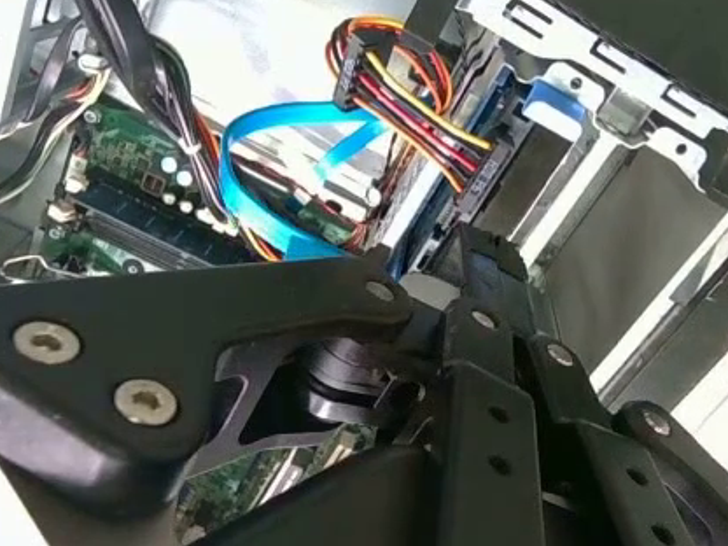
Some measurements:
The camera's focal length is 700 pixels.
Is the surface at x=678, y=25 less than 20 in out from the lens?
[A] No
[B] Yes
[B] Yes
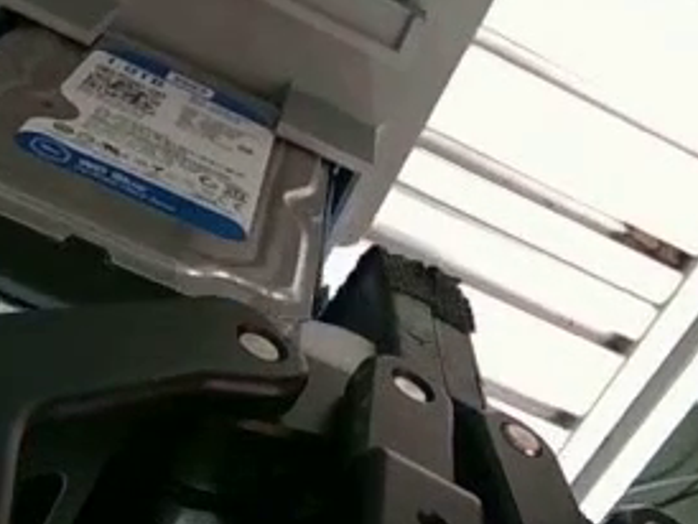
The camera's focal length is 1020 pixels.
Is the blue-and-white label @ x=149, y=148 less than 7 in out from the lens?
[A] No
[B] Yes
[A] No
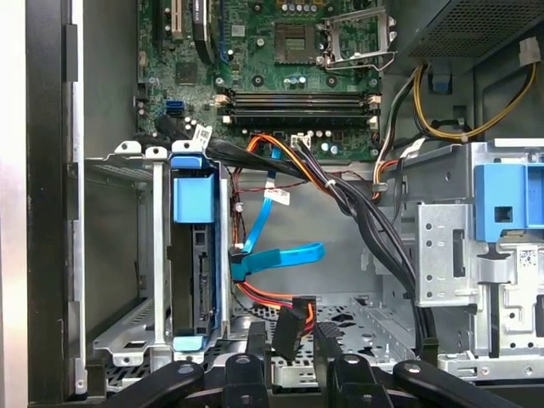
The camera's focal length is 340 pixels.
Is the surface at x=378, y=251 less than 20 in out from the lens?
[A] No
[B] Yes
[B] Yes
